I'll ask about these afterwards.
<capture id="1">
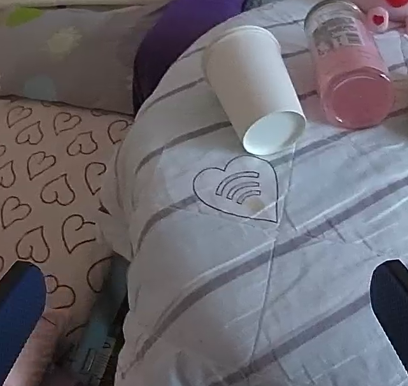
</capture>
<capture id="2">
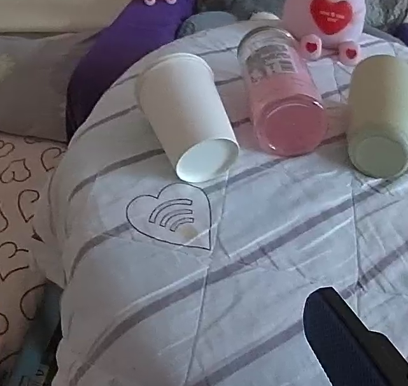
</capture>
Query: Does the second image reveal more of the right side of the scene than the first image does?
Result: Yes
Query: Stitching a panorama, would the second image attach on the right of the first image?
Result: Yes
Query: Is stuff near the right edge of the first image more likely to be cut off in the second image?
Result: No
